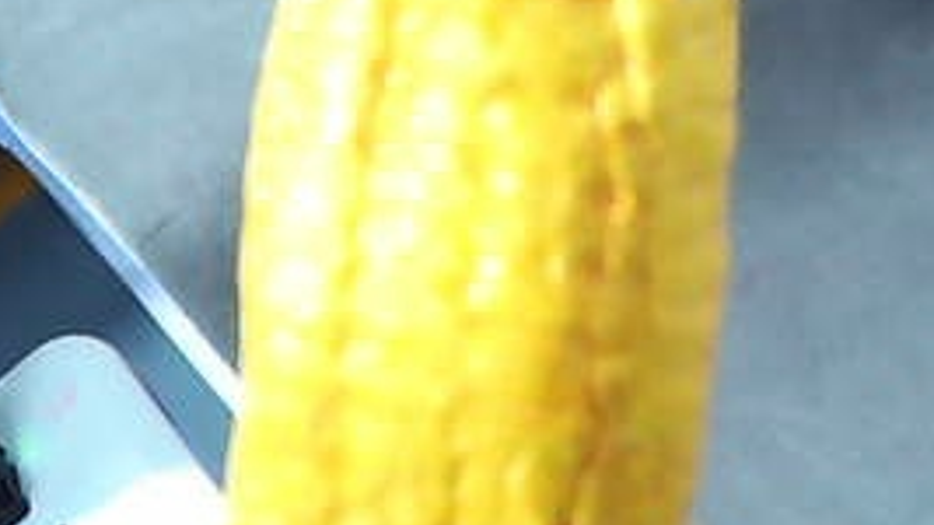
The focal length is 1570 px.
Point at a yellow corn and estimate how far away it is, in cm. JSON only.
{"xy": [501, 61], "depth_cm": 10.6}
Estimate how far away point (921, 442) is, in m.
0.459
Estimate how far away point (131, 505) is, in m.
0.549
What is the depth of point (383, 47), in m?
0.108
